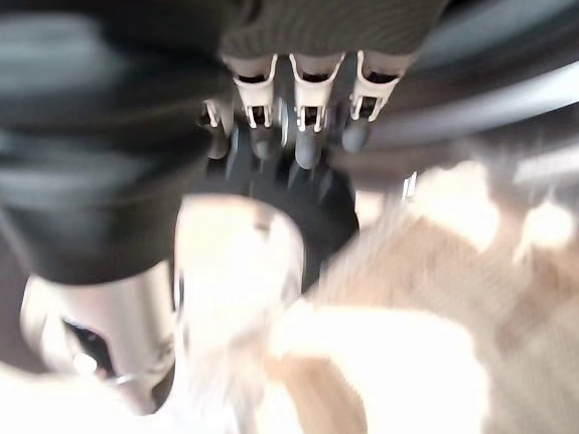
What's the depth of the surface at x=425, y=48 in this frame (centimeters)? Close to 27.9 cm.
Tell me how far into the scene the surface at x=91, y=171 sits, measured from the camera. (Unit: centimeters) Its depth is about 5.2 cm.
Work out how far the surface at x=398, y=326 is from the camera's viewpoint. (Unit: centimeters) Roughly 31.1 cm.
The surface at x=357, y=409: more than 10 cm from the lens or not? Yep
